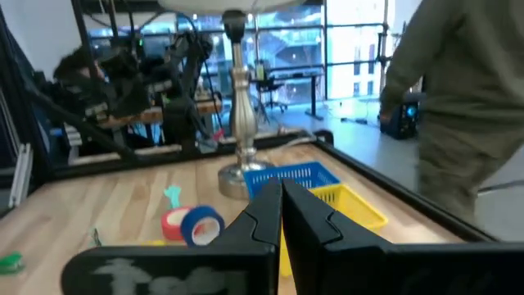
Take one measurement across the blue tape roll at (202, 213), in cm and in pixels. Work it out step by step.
Physical size ≈ 5.6 cm
Edges: (183, 239), (216, 213)
Size in pixels = √((216 - 183)² + (239 - 213)²) = 42 px
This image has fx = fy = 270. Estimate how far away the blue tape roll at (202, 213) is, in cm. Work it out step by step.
Depth = focal length × physical size / size in pixels = 270 × 5.6 / 42 = 36.0 cm
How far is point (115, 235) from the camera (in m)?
0.437
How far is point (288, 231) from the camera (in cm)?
9.4
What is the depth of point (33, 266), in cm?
37.7
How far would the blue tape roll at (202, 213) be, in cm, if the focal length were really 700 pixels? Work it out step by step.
Depth = focal length × physical size / size in pixels = 700 × 5.6 / 42 = 93.3 cm
